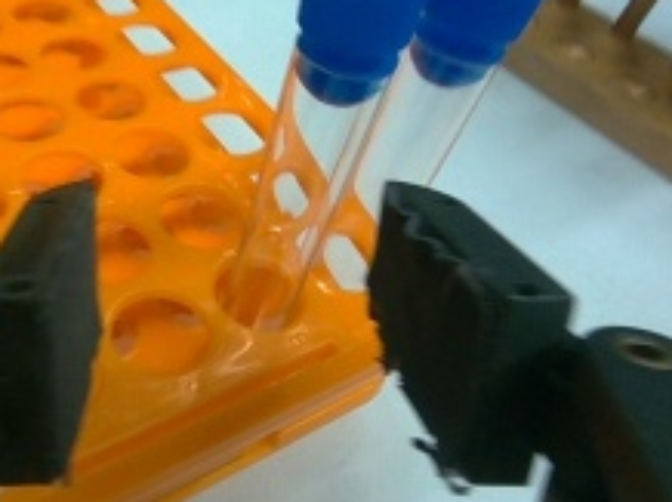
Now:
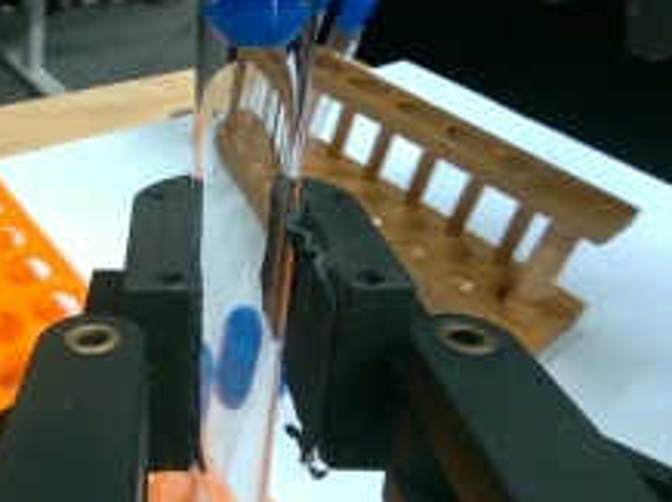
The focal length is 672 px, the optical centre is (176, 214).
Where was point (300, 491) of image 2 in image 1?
hidden
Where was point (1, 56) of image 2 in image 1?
out of view
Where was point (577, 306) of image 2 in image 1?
out of view
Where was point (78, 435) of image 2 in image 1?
on the gripper
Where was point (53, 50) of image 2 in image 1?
out of view
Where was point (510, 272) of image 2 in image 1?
out of view
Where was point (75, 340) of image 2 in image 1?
on the gripper
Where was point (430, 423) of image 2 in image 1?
on the gripper
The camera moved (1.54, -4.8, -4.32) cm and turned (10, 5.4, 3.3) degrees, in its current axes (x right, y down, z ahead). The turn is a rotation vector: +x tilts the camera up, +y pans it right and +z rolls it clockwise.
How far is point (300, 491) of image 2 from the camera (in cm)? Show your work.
Match in image 1: hidden, so can't triangulate
Depth ≈ 24.8 cm
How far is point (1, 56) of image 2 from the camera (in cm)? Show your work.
Match in image 1: out of view, so can't triangulate
Depth ≈ 202.6 cm
